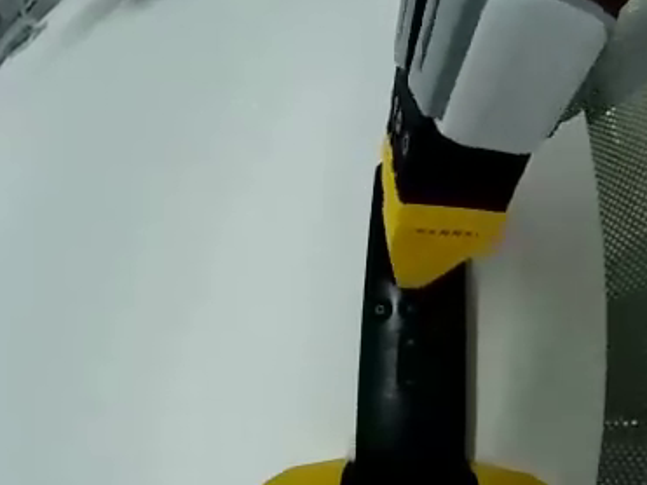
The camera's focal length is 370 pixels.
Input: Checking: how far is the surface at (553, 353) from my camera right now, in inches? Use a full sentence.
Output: The scene depth at the surface at (553, 353) is 4.7 in.
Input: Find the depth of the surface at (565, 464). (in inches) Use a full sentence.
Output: The distance from the camera to the surface at (565, 464) is 3.9 in.
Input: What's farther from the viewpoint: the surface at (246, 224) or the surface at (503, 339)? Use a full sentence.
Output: Of the surface at (246, 224) and the surface at (503, 339), the more distant from the viewpoint is the surface at (246, 224).
